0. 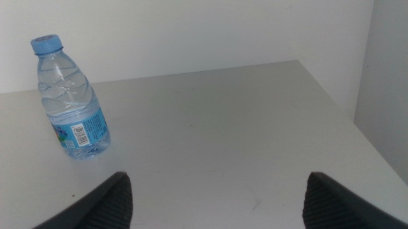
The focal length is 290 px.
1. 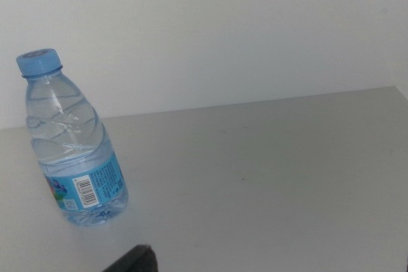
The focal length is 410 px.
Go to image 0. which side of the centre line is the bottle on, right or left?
left
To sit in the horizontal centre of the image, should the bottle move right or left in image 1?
right
